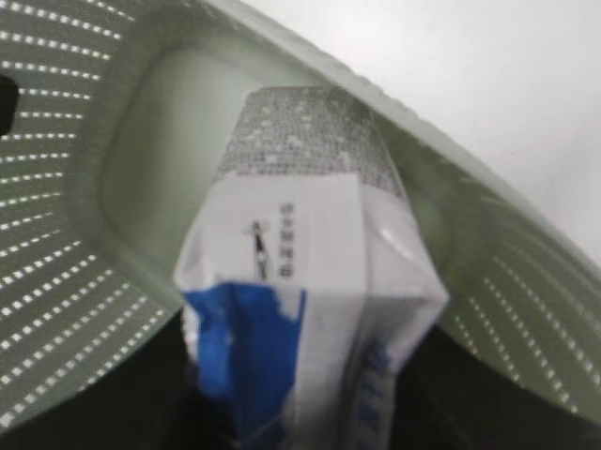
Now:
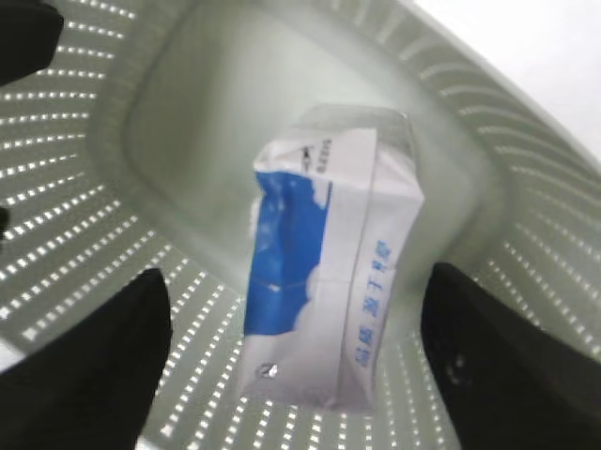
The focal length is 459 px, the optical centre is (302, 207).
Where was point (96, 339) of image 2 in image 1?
on the gripper
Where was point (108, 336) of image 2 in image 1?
on the gripper
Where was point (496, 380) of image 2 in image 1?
on the gripper
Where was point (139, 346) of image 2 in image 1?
on the gripper
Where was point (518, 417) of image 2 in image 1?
on the gripper
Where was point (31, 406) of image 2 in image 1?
on the gripper
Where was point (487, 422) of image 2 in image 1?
on the gripper
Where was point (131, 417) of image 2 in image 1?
on the gripper
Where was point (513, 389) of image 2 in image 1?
on the gripper
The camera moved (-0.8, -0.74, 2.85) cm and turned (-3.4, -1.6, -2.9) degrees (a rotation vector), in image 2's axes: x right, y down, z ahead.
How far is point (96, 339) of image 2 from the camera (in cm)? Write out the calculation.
Match in image 1: it moves with the camera, so can't triangulate
Estimated depth ≈ 8.5 cm
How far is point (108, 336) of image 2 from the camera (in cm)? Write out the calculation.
Match in image 1: it moves with the camera, so can't triangulate
Estimated depth ≈ 8.7 cm
